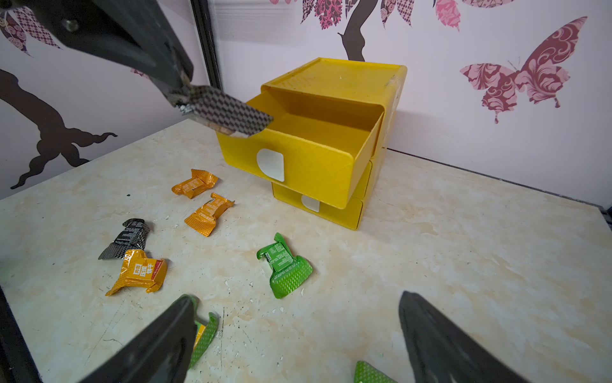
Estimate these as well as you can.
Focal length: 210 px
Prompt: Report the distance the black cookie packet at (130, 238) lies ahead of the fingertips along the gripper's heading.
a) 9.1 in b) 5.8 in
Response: a

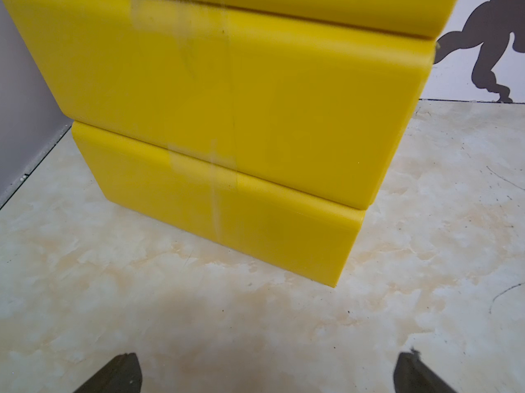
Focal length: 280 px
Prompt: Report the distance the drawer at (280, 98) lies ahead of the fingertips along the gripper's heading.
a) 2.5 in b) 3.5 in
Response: a

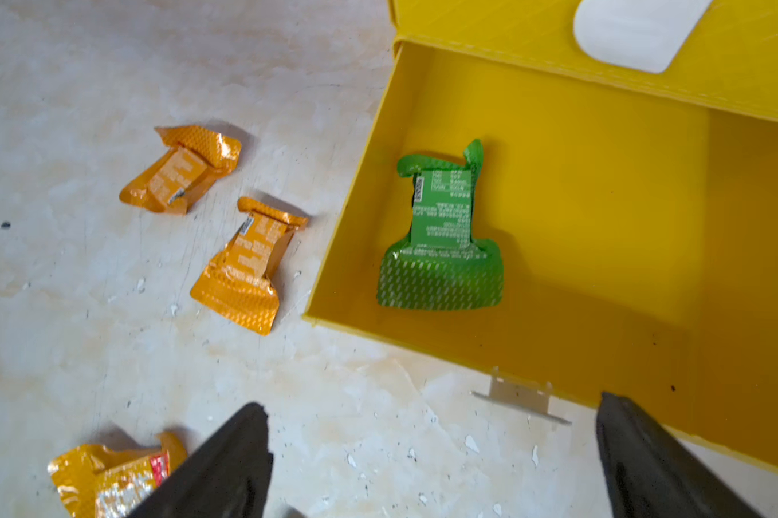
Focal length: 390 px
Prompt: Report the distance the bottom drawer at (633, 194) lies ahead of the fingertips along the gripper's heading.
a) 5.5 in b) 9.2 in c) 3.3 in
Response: a

